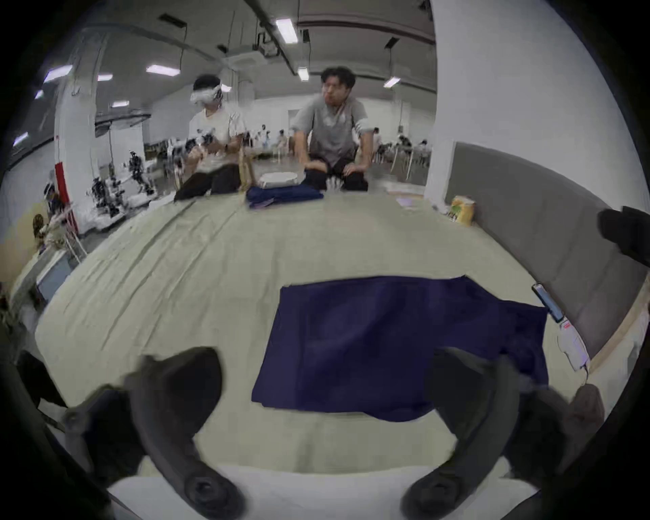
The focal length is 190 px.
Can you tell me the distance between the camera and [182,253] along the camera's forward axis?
0.457 metres

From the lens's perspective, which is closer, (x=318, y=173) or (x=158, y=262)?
(x=158, y=262)

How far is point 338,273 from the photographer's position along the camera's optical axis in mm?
409

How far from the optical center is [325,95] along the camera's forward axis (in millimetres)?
925

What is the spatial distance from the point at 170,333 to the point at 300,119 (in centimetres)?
131.3

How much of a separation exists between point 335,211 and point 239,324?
20.62 inches

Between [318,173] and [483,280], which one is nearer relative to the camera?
[483,280]

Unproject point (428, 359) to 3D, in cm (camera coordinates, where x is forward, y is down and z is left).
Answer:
(23.8, 14.8, -15.4)

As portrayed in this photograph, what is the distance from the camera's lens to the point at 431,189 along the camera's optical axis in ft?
4.320

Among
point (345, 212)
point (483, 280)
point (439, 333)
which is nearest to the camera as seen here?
point (439, 333)

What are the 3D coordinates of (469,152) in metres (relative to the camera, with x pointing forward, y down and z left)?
(0.689, -0.545, -0.726)

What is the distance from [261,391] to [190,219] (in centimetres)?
73.2

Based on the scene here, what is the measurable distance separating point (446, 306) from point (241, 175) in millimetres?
1272

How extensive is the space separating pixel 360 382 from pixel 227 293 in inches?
11.44

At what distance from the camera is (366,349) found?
9.99 inches

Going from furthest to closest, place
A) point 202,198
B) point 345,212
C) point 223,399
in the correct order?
point 202,198 > point 345,212 > point 223,399

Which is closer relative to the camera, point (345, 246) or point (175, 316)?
point (175, 316)

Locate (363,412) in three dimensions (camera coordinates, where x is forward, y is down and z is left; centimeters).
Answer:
(18.8, 18.8, -4.7)

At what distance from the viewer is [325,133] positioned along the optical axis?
1131 millimetres

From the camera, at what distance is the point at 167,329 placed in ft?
0.862

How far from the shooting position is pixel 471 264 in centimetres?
44.6

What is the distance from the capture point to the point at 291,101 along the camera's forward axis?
5.732 meters

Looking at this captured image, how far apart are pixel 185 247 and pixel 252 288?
31.2 centimetres
